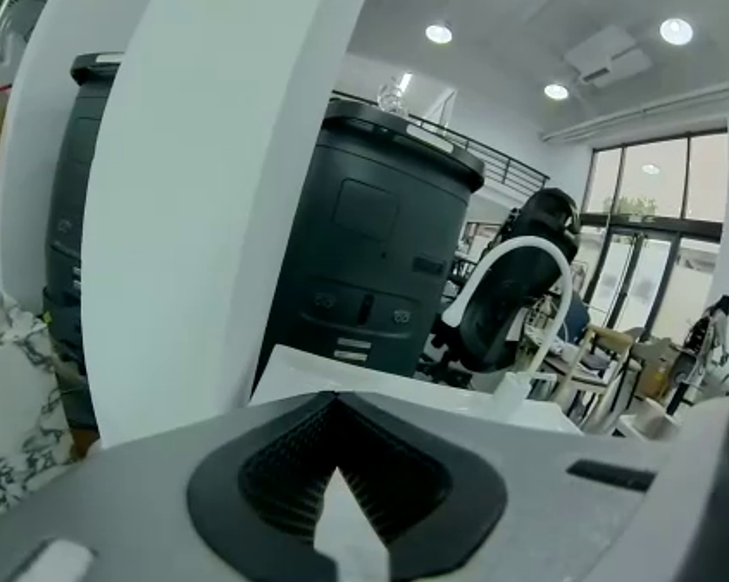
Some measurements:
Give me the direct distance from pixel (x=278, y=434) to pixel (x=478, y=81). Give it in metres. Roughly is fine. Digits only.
6.80
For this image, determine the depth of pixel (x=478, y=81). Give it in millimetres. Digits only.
4435
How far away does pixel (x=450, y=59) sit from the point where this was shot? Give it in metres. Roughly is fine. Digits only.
4.07
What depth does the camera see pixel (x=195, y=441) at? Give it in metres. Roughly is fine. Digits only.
0.06
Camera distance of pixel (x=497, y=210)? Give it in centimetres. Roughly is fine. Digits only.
588
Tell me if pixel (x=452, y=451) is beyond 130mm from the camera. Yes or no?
No
